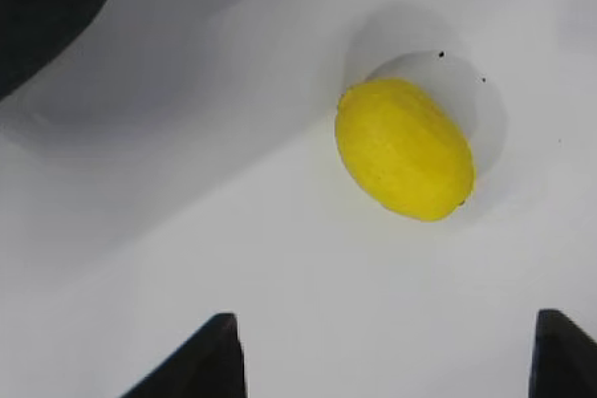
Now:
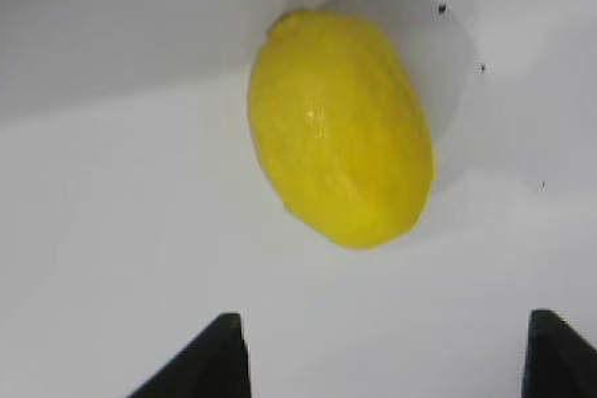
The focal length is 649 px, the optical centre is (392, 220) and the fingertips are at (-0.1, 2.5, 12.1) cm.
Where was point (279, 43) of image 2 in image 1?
[345, 110]
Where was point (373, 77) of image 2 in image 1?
[413, 108]
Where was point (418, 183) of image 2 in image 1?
[464, 168]
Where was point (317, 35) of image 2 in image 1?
[369, 95]
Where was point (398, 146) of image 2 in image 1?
[440, 144]
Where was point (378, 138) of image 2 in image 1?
[426, 143]
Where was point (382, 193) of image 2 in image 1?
[440, 178]
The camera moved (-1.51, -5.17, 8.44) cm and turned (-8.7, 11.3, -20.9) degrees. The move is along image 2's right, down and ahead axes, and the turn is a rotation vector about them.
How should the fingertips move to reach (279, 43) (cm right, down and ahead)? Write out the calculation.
Match in image 1: (345, 110)
Lens distortion: small
Corrected for the turn = (345, 110) rotated by (8.7, -11.3, 20.9) degrees = (276, -32)
Disparity in y = -32 - 43 = -75 px
Pixels from centre = -32 - 220 = -252 px
Depth = (focal length × move down - pixels from centre × move ahead) / disparity = (649 × (-5.17) - (-252) × 8.44) / (-75) = (-3355.33 - (-2126.88)) / (-75) = -1228.45 / (-75) = 16.4 cm
Right of the camera = (x - centre x) × depth / focal length = (279 - 392) × 16.4 / 649 = -2.9 cm
Down from the camera = (y - centre y) × depth / focal length = (43 - 220) × 16.4 / 649 = -4.5 cm
From the fingertips = (right, down, depth) - fingertips = (-2.9, -4.5, 16.4) - (-0.1, 2.5, 12.1) = (-2.8, -7.0, 4.3) cm
Between the fingers? no
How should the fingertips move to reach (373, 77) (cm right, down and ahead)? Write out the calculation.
Match in image 1: (413, 108)
Lens distortion: small
Corrected for the turn = (413, 108) rotated by (8.7, -11.3, 20.9) degrees = (344, -4)
Disparity in y = -4 - 77 = -81 px
Pixels from centre = -4 - 220 = -224 px
Depth = (focal length × move down - pixels from centre × move ahead) / disparity = (649 × (-5.17) - (-224) × 8.44) / (-81) = (-3355.33 - (-1890.56)) / (-81) = -1464.77 / (-81) = 18.1 cm
Right of the camera = (x - centre x) × depth / focal length = (373 - 392) × 18.1 / 649 = -0.5 cm
Down from the camera = (y - centre y) × depth / focal length = (77 - 220) × 18.1 / 649 = -4.0 cm
From the fingertips = (right, down, depth) - fingertips = (-0.5, -4.0, 18.1) - (-0.1, 2.5, 12.1) = (-0.4, -6.5, 6.0) cm
Between the fingers? no
